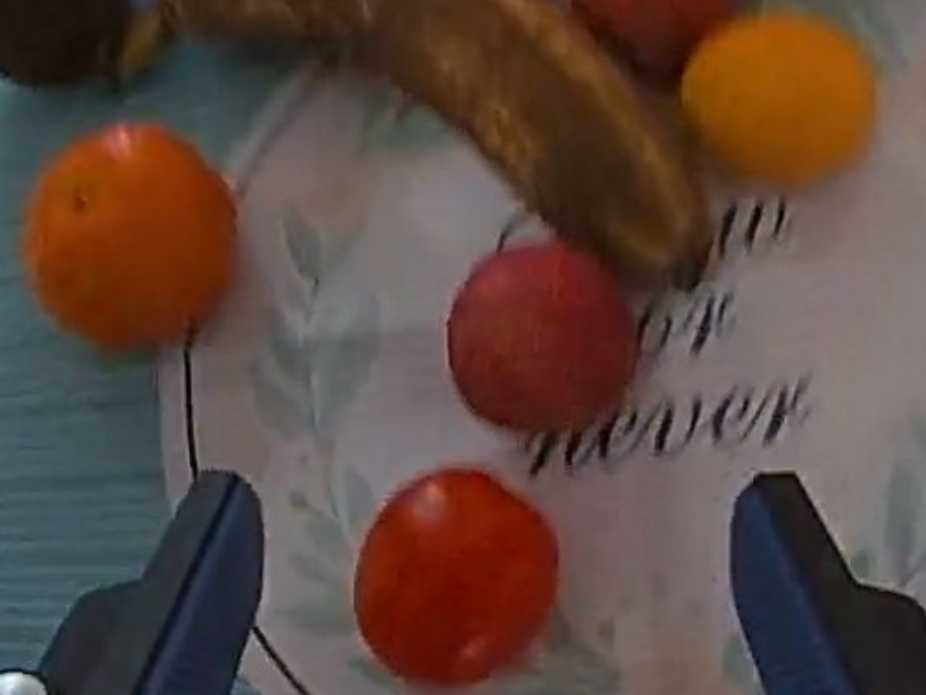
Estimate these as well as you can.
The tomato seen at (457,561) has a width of 3.2 centimetres.
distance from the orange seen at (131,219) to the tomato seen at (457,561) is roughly 9.1 centimetres
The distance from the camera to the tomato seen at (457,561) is 16.0 centimetres.
